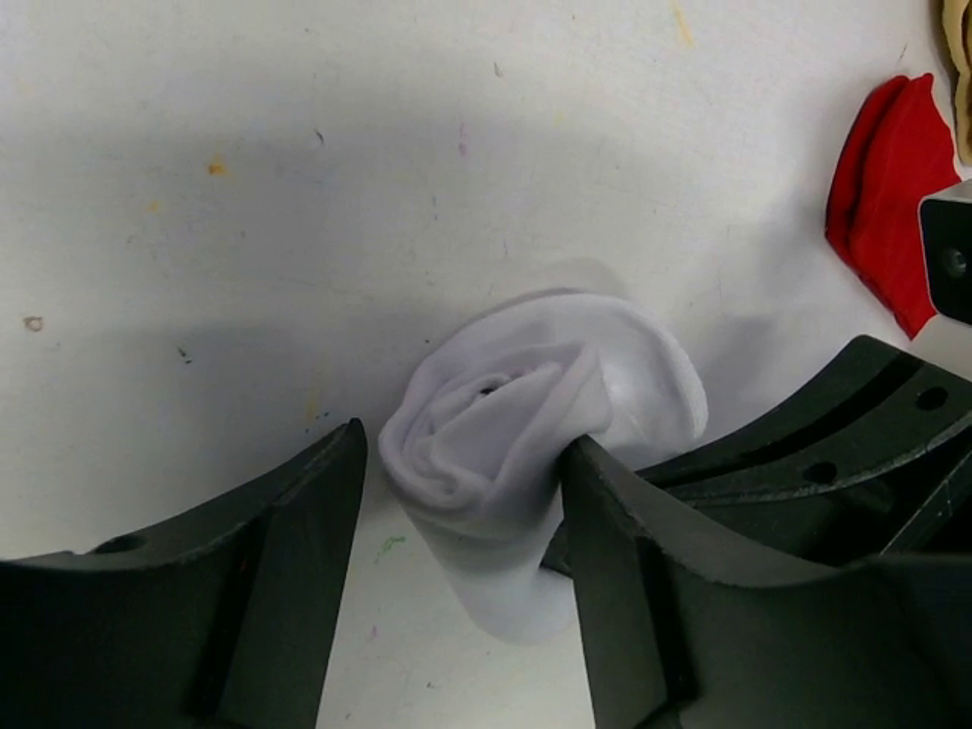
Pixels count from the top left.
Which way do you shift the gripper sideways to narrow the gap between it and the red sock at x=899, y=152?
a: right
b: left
a

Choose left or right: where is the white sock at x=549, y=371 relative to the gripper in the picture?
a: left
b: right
b

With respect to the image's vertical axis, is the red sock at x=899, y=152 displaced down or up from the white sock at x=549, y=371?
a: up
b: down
a

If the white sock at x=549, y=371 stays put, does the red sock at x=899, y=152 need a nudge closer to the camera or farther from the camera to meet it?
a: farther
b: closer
b

